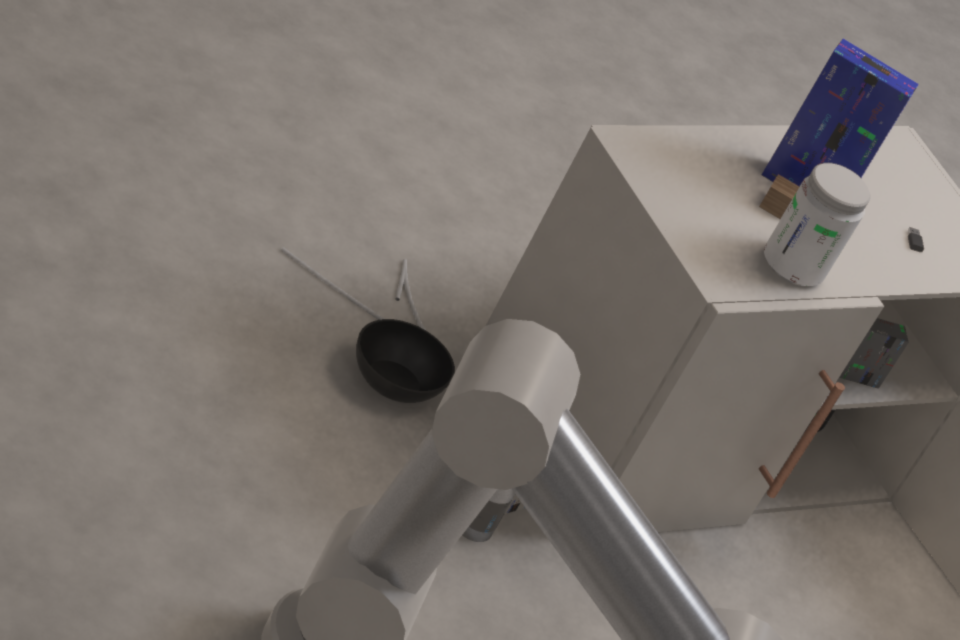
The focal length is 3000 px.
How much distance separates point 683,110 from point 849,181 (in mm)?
870

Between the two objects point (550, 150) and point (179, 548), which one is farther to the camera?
point (550, 150)

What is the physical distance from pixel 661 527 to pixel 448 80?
29.70 inches

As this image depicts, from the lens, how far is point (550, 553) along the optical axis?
3138mm

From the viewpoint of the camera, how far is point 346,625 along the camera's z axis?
2787 mm

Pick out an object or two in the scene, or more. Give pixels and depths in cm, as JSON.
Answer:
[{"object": "block", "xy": [779, 196], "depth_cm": 312.7}]

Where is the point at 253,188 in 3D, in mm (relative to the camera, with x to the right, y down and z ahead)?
(-257, -149, 3401)

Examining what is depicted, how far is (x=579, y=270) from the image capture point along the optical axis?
315.4cm

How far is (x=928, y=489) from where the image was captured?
133.07 inches

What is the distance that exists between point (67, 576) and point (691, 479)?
70.5 cm

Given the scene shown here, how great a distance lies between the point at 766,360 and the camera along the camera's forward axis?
307.4 cm

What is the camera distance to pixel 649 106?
3.85 m

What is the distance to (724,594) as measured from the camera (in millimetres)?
3198

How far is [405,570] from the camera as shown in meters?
2.76

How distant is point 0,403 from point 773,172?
2.781 feet

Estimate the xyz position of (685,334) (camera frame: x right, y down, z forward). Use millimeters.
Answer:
(206, 15, 3009)

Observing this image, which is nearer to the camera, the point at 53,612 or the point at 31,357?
the point at 53,612

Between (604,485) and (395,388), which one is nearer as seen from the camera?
(604,485)
